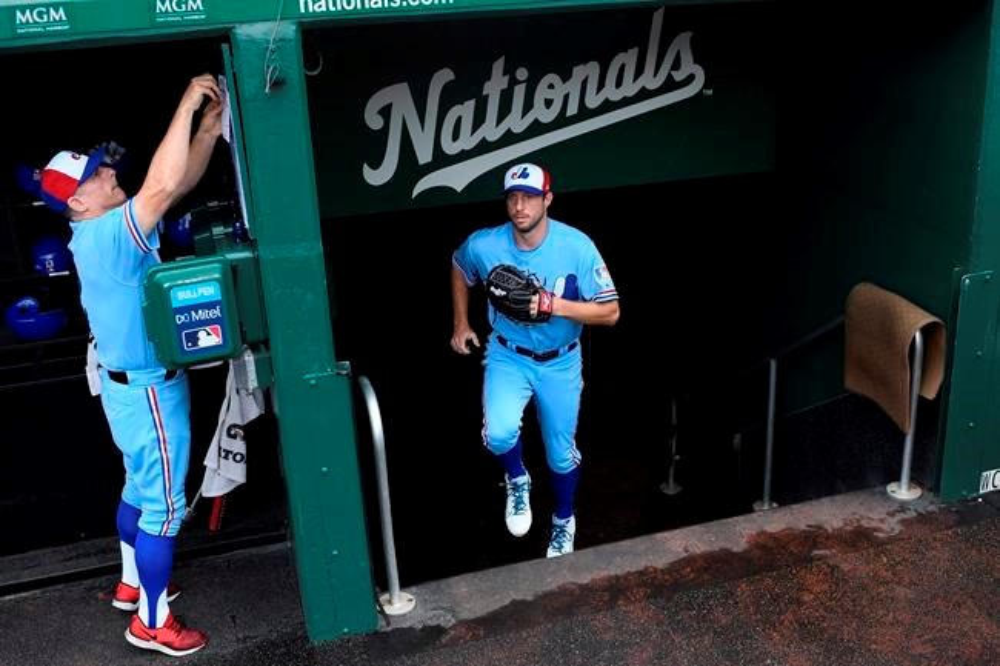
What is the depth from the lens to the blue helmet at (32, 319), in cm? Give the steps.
Opposite edges: (4, 318), (67, 318)
Actual size across the line of sight ≈ 28.8 cm
Apparent size = 67 - 4 = 63 px
Focal length ≈ 1040 px
Depth = focal length × actual size / apparent size = 1040 × 28.8 / 63 = 475.4 cm
